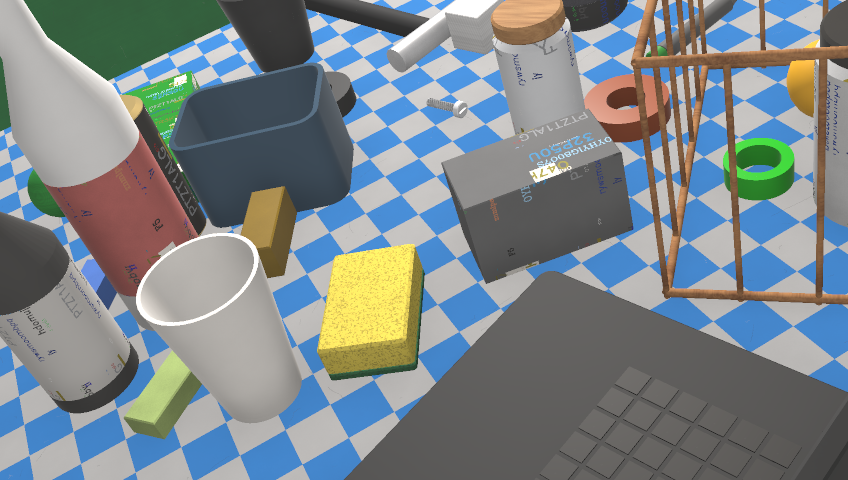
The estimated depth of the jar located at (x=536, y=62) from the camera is 708 mm.
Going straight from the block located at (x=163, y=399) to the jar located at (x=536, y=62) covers 366 mm.
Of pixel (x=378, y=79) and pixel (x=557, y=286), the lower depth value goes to pixel (x=557, y=286).
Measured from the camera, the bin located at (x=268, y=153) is 772 mm away.
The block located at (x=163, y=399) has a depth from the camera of 660 mm.
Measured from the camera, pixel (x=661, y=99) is 588 mm away.
